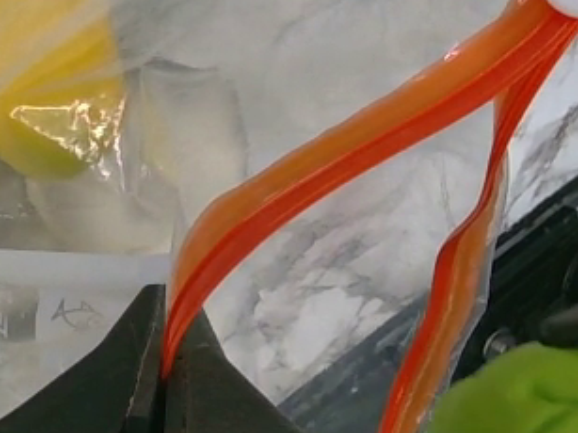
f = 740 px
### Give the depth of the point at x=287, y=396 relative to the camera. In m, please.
roughly 0.441 metres

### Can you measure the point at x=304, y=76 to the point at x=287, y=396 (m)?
roughly 0.192 metres

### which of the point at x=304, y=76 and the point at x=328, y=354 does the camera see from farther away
the point at x=328, y=354

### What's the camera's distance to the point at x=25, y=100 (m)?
roughly 0.250 metres

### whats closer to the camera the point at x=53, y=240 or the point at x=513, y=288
the point at x=53, y=240

